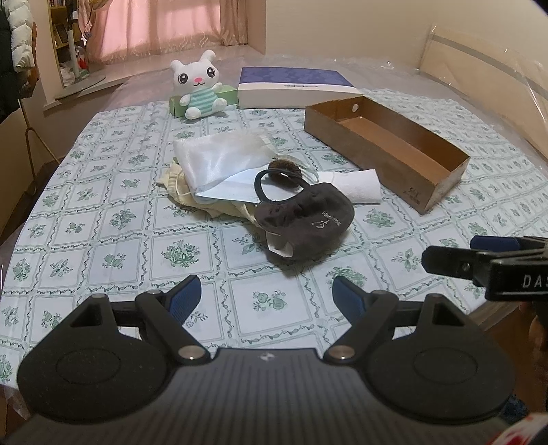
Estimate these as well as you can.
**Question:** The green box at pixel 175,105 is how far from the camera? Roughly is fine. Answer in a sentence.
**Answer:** The green box at pixel 175,105 sits about 62 cm away.

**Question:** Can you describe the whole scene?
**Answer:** A table with a white and blue patterned cover holds a heap of white, beige and dark grey items in the middle. Behind and beside the heap are a plush toy, a blue and white box and an open brown box. Black gripper parts fill the front of the view, and a pink curtain hangs in the background.

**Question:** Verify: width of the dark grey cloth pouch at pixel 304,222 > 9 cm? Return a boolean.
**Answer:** True

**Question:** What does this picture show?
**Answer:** It shows a black gripper in front of a table with a patterned cover, a pile of soft-looking items, some boxes and a plush toy.

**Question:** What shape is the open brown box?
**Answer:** Rectangular

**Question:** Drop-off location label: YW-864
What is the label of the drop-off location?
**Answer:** The drop-off location label is YW-864.

